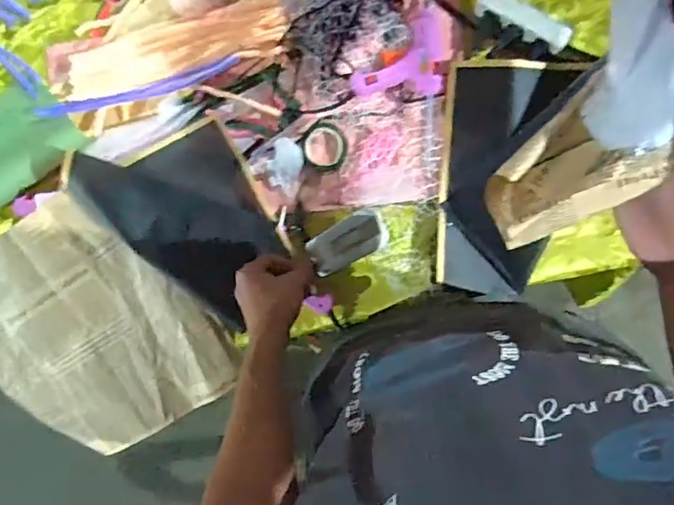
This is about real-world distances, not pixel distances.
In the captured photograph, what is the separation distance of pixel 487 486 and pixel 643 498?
72 millimetres

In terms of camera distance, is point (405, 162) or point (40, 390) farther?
point (40, 390)

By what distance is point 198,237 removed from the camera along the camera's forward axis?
27.27 inches

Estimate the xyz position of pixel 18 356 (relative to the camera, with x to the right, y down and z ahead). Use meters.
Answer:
(-0.461, 0.152, 0.751)

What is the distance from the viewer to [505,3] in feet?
2.080

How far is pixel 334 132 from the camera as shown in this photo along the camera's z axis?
2.261ft

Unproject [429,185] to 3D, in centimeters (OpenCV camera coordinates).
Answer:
(11.4, -8.3, 66.8)

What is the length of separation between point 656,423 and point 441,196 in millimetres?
400

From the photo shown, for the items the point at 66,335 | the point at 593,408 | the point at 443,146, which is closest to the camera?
the point at 593,408

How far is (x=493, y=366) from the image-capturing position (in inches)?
14.73

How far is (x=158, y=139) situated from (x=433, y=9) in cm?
38.8

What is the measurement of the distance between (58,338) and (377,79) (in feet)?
1.847

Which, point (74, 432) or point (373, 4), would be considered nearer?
point (373, 4)

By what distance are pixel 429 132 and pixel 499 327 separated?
0.307m

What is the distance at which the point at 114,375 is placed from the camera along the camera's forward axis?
0.747m

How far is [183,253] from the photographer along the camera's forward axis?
2.264 feet

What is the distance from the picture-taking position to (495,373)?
363 mm

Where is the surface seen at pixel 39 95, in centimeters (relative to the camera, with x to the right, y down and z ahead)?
(-42.2, -22.2, 75.1)

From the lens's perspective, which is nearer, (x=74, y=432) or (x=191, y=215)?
(x=191, y=215)

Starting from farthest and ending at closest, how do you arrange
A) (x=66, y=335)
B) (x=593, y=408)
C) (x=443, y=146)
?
(x=66, y=335), (x=443, y=146), (x=593, y=408)

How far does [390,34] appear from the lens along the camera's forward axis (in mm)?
681

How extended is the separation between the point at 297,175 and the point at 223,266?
15.6 centimetres

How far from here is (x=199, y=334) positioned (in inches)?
28.33
